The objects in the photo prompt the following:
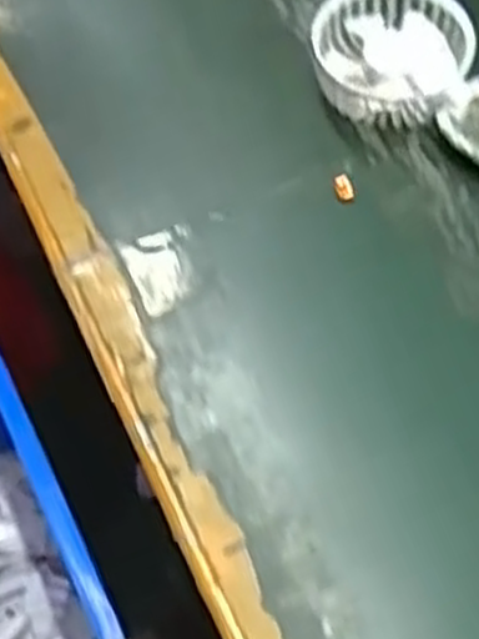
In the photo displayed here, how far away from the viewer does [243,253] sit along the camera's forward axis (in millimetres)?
539

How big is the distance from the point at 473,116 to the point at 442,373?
14.4cm

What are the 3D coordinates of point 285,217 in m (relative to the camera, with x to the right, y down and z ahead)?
(0.025, -0.055, 0.544)

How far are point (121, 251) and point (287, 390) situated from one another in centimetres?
11.5

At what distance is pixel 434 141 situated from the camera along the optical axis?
0.556m

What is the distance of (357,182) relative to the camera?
0.551 metres

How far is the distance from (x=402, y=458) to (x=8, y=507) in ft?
2.315

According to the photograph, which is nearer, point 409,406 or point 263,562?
point 263,562

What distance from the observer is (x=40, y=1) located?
27.26 inches

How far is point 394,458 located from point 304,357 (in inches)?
2.84

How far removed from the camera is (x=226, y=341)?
1.723 feet

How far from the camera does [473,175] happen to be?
54.4 cm

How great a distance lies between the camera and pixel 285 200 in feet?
1.803

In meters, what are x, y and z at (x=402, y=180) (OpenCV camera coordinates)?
(0.090, -0.076, 0.545)

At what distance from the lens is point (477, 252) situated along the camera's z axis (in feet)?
1.700

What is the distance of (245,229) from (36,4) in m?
0.257

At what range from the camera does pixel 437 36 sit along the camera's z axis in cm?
59.1

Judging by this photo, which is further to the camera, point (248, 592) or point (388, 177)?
point (388, 177)

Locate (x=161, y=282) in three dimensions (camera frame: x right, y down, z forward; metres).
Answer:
(-0.041, -0.019, 0.525)

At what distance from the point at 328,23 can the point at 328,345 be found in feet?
0.628

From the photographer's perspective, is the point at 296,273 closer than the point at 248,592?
No
